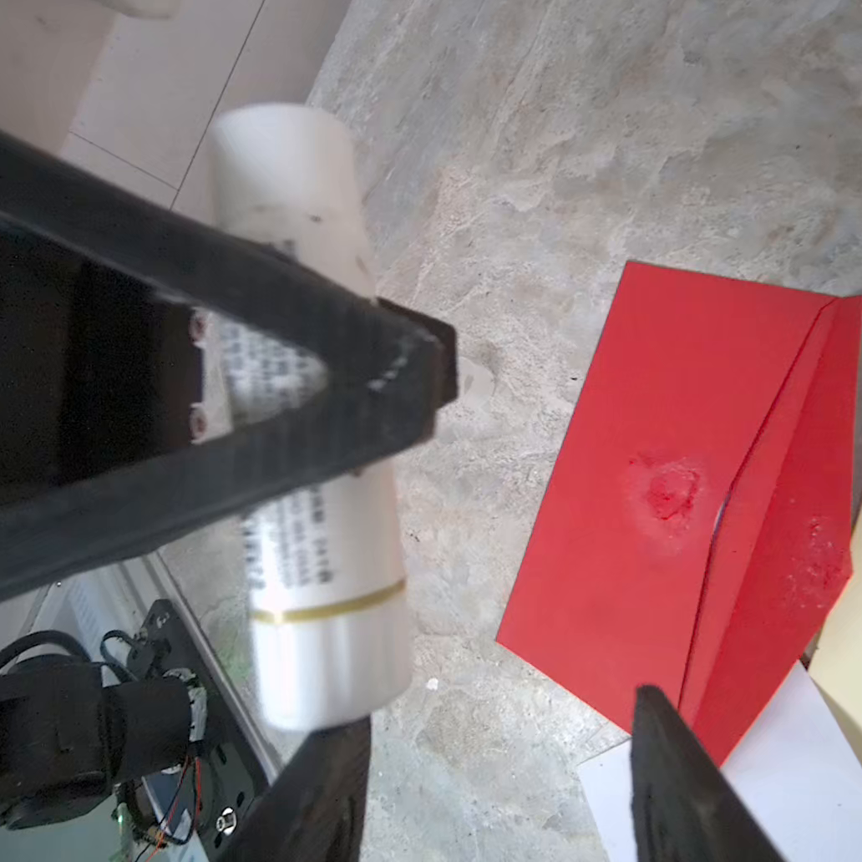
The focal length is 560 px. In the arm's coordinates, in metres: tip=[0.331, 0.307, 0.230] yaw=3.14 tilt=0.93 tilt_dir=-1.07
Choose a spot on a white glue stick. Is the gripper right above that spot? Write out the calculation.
White glue stick: pixel (321, 554)
Spot straight below the gripper: (724, 637)
Error right in the picture ≈ -0.010 m
Error up in the picture ≈ 0.025 m
Picture right, in the arm's axes = (cos(yaw), sin(yaw)) = (cos(3.14), sin(3.14)) = (-1.000, 0.002)
Picture up, in the arm's axes = (-sin(yaw), cos(yaw)) = (-0.002, -1.000)
Move = error right × picture right + error up × picture up = -0.010 × (-1.000, 0.002) + 0.025 × (-0.002, -1.000) = (0.010, -0.025) m
Goal = tip + move = (0.331, 0.307) + (0.010, -0.025) = (0.341, 0.282) m
Length of the move = √(0.010² + (-0.025)²) = 0.027 m
Lined up (within 0.02 m)? 0.027 ≥ 0.02, so no
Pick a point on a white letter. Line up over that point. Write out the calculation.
White letter: pixel (782, 772)
Spot straight below the gripper: (724, 637)
Error right in the picture ≈ 0.016 m
Error up in the picture ≈ -0.049 m
Picture right, in the arm's axes = (cos(yaw), sin(yaw)) = (cos(3.14), sin(3.14)) = (-1.000, 0.002)
Picture up, in the arm's axes = (-sin(yaw), cos(yaw)) = (-0.002, -1.000)
Move = error right × picture right + error up × picture up = 0.016 × (-1.000, 0.002) + (-0.049) × (-0.002, -1.000) = (-0.016, 0.049) m
Goal = tip + move = (0.331, 0.307) + (-0.016, 0.049) = (0.315, 0.356) m
Length of the move = √((-0.016)² + 0.049²) = 0.052 m
Lined up to begin with (within 0.02 m)? 0.052 ≥ 0.02, so no
